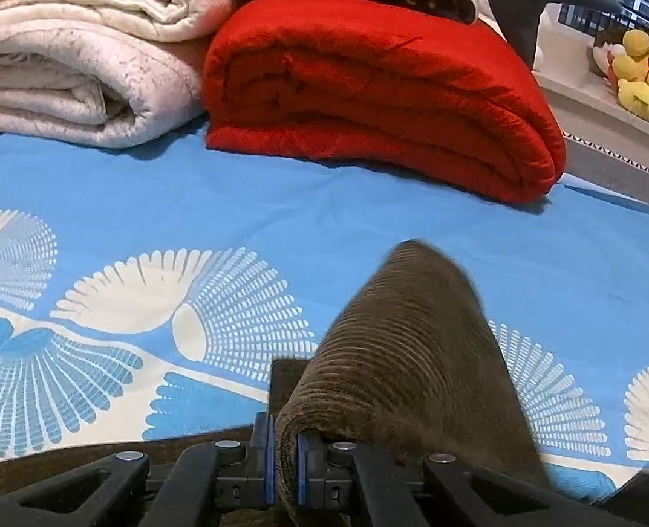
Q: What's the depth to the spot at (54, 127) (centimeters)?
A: 65.1 cm
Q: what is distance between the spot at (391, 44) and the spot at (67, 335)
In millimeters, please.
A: 497 mm
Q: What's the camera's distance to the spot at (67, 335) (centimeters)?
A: 36.0 cm
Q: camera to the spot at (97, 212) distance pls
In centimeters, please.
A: 51.8 cm
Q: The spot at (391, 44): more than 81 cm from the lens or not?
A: No
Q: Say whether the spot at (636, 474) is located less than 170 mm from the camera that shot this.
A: No
